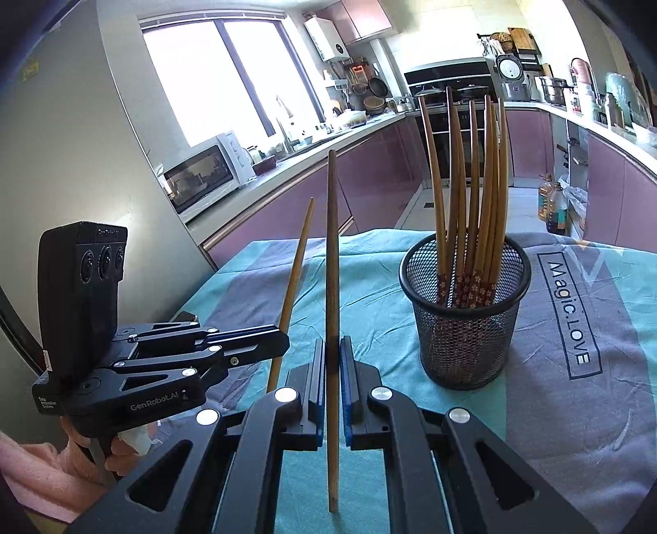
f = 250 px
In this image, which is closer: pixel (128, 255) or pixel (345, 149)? pixel (128, 255)
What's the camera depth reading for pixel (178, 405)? 0.086 m
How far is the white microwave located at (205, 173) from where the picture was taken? 0.780 m
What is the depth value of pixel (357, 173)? 1.226 m
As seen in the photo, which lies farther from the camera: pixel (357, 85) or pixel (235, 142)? pixel (357, 85)
